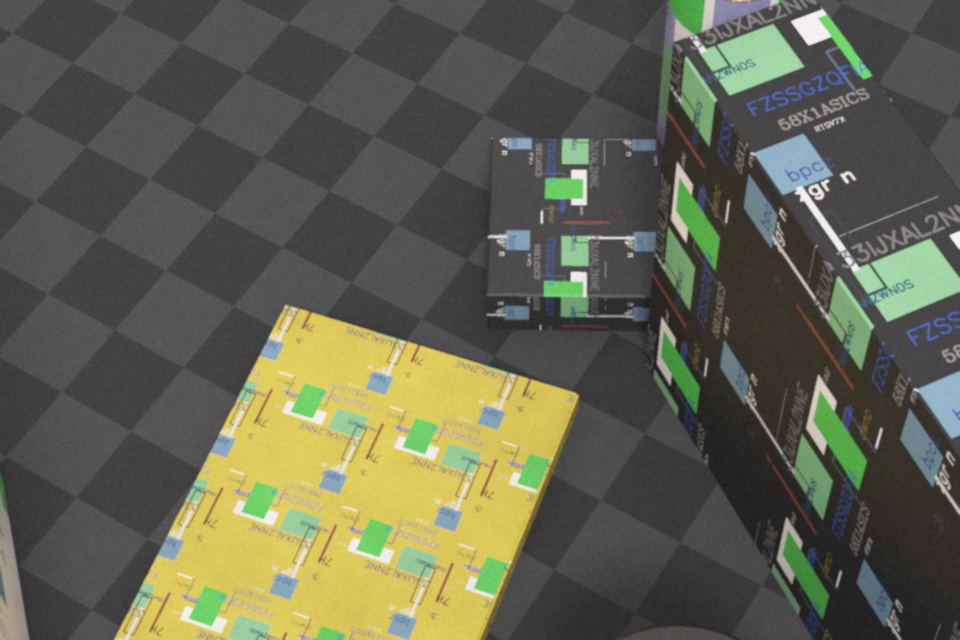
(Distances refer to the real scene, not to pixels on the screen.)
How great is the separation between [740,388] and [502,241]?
0.151 meters

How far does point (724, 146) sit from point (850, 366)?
0.089m

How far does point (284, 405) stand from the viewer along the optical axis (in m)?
0.847

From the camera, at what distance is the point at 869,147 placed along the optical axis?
2.199 feet

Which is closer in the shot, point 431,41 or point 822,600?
point 822,600

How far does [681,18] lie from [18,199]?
0.315m

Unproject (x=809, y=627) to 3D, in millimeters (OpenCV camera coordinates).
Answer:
(129, 120, 795)

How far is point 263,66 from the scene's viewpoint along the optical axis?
96.7cm

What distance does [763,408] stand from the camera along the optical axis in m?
0.751

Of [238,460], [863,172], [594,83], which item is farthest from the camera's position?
[594,83]

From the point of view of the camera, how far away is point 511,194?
2.910 ft

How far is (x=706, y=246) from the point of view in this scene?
743 mm

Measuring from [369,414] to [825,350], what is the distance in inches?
9.31

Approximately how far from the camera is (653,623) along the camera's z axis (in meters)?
0.802

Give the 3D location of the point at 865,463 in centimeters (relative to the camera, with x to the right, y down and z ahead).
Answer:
(12.9, 4.8, 67.7)

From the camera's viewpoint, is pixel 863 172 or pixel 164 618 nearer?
pixel 863 172

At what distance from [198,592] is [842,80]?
321mm

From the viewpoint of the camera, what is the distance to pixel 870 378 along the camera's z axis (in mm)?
647

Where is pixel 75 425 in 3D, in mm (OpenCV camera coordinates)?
(-171, 45, 858)

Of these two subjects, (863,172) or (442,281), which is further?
(442,281)

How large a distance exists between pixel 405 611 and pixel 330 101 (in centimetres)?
27.3

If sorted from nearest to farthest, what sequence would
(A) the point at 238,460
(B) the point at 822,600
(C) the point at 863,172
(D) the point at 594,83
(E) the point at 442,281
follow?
(C) the point at 863,172 < (B) the point at 822,600 < (A) the point at 238,460 < (E) the point at 442,281 < (D) the point at 594,83

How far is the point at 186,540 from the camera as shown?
32.01 inches
